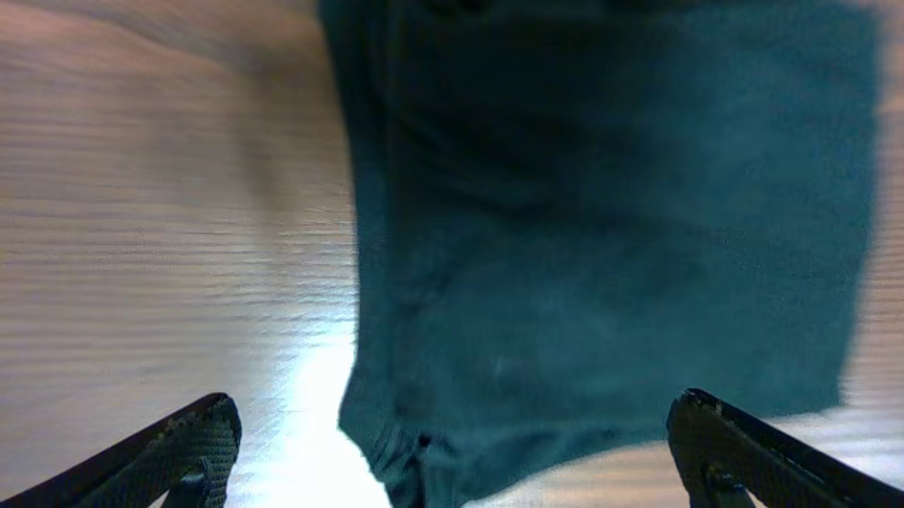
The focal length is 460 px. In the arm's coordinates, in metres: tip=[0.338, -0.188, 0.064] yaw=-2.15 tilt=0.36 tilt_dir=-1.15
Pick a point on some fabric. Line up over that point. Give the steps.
Fabric: pixel (613, 153)
Where the gripper would land: (414, 322)
Gap right in the image ≈ 0.068 m
Gap up in the image ≈ 0.059 m
Image right, in the arm's axes = (cos(yaw), sin(yaw)) = (cos(-2.15), sin(-2.15)) = (-0.547, -0.837)
Image up, in the arm's axes = (-sin(yaw), cos(yaw)) = (0.837, -0.547)
Move = gap right × image right + gap up × image up = 0.068 × (-0.547, -0.837) + 0.059 × (0.837, -0.547) = (0.012, -0.089) m
Target = tip + move = (0.338, -0.188) + (0.012, -0.089) = (0.350, -0.277) m
Distance to move = √(0.012² + (-0.089)²) = 0.090 m
Lined up already (within 0.02 m)? 0.090 ≥ 0.02, so no
